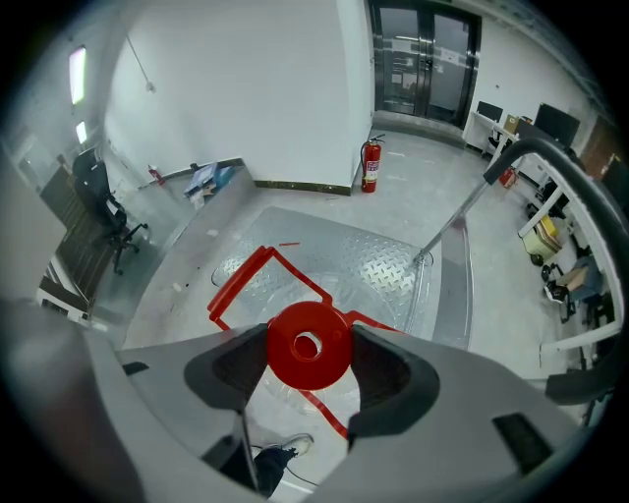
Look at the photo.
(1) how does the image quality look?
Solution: fisheye distortion, dark corners, a bit soft
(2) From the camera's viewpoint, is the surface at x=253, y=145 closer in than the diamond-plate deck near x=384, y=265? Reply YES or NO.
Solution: NO
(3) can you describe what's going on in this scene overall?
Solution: it's a wide fisheye view of an indoor room with pale floors and white walls, with a grey gripper and a round red part in the foreground. a textured metal platform sits on the floor in the middle, with a red fire extinguisher behind it and dark glass doors at the back. there's a black office chair on the left and desks with monitors on the right.
